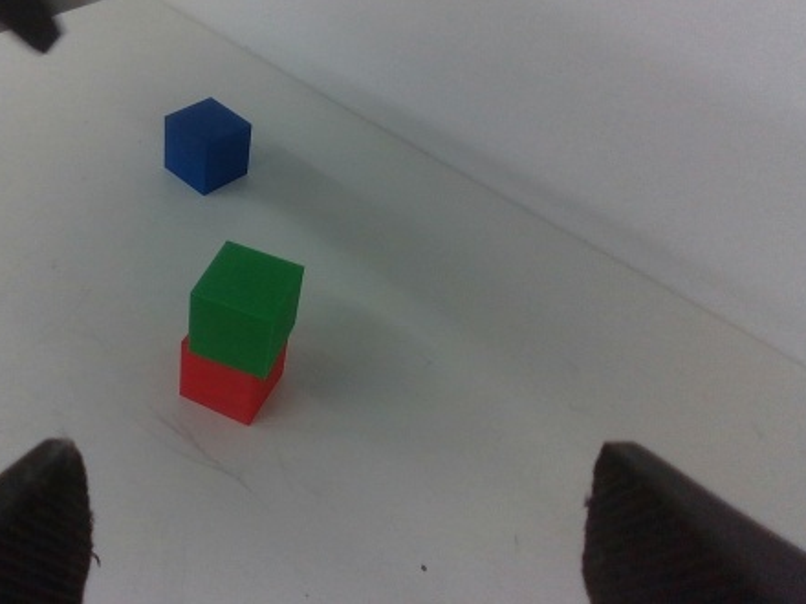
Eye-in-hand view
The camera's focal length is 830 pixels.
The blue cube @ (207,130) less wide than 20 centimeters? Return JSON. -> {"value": true}
